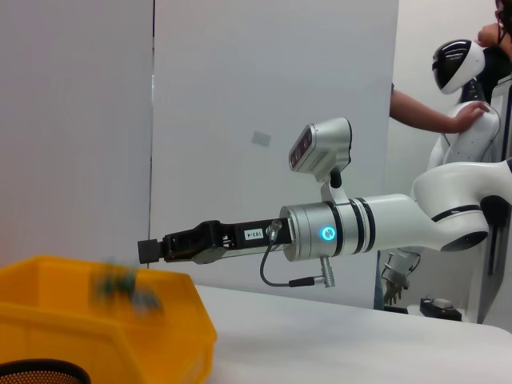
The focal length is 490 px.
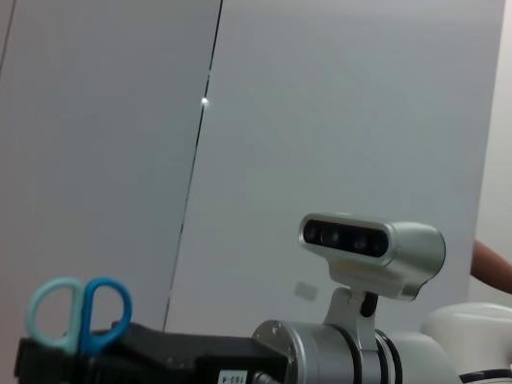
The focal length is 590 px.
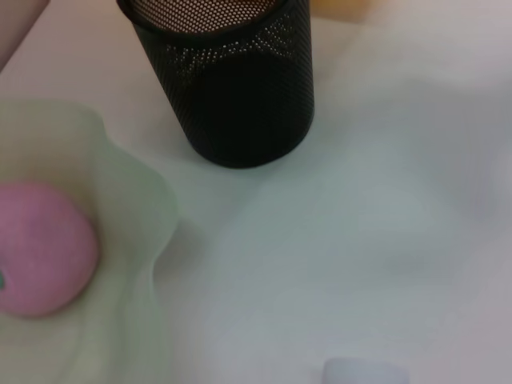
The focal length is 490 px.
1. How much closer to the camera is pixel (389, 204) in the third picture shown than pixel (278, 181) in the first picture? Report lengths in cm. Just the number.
57.5
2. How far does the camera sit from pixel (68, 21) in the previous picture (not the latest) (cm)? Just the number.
57.5
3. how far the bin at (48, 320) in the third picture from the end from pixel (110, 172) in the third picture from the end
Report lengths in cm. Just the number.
36.7
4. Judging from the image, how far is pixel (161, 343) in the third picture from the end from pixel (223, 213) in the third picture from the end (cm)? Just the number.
36.1
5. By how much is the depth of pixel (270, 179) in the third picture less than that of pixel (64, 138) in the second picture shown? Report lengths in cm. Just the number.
32.2
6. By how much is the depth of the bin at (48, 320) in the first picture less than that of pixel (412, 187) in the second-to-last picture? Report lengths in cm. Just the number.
40.2
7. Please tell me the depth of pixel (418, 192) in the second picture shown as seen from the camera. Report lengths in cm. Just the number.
80.0
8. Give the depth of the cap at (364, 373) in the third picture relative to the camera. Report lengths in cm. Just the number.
21.5
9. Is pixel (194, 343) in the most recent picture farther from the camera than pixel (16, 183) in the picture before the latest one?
No.
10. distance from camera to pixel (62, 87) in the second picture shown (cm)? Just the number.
57.8
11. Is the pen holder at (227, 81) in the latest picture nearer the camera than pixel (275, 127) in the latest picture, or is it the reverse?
pen holder at (227, 81) in the latest picture
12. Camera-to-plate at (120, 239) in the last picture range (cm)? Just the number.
24.6
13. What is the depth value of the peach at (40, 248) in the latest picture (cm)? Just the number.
22.0
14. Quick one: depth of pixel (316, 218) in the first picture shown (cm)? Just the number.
52.1
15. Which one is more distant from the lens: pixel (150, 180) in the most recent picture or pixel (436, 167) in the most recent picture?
pixel (436, 167) in the most recent picture
